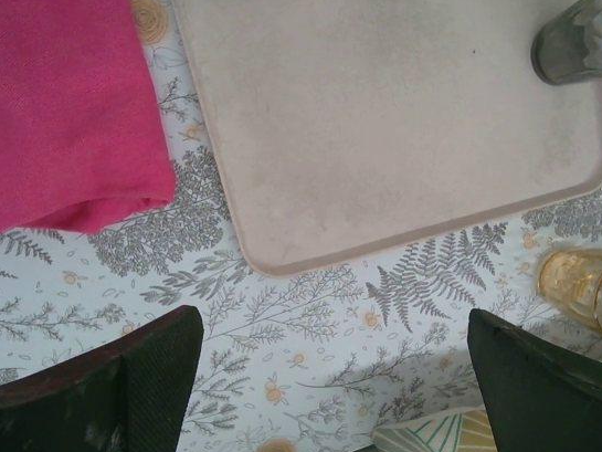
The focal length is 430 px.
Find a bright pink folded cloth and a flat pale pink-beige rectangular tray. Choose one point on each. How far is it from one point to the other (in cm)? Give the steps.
Bright pink folded cloth: pixel (59, 106), depth ≈ 29.9 cm
Flat pale pink-beige rectangular tray: pixel (388, 128), depth ≈ 39.0 cm
Offset in the image plane ≈ 24.2 cm
Depth offset = 39.0 − 29.9 = 9.1 cm
Total distance = √(offset in the image plane² + depth offset²) = √(24.2² + 9.1²) = 25.9 cm
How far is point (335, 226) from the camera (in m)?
0.396
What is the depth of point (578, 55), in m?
0.355
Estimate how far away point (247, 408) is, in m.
0.412
